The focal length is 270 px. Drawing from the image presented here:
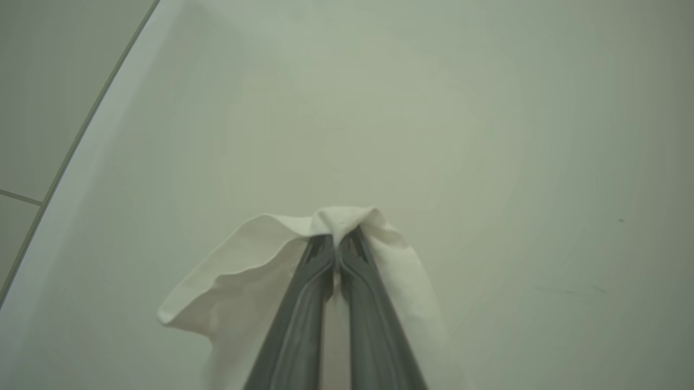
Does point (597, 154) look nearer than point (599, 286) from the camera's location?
No

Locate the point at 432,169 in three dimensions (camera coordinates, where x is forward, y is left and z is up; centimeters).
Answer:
(47.5, -15.1, 8.2)

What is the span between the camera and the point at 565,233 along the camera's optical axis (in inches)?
15.59

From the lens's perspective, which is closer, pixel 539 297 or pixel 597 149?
pixel 539 297

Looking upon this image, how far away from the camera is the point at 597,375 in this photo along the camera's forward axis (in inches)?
13.37

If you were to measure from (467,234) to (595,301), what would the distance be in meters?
0.19

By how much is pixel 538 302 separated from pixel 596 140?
29.7cm

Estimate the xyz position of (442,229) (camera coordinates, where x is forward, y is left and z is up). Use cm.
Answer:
(45.4, -16.1, -2.5)

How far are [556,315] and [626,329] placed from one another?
0.290 feet

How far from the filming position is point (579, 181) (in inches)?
16.59

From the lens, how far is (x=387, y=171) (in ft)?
1.60

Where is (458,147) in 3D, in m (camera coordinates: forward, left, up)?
(0.475, -0.197, 0.121)

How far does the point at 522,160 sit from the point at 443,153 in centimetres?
13.1

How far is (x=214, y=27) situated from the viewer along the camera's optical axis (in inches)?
23.88

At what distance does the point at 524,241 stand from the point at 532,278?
0.06 metres

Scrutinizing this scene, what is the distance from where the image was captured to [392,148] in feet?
1.63

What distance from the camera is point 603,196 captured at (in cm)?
40.6

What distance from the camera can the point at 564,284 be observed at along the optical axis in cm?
37.4

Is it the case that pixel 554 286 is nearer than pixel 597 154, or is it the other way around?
pixel 554 286

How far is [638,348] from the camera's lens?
33.0cm

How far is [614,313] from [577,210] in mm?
152
